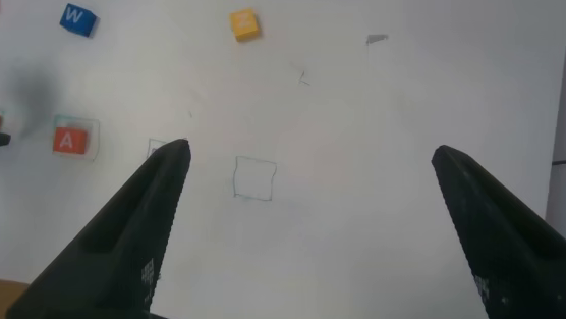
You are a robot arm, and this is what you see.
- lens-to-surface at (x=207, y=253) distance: 15.8 inches
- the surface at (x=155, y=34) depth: 16.7 inches
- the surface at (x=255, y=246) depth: 15.8 inches
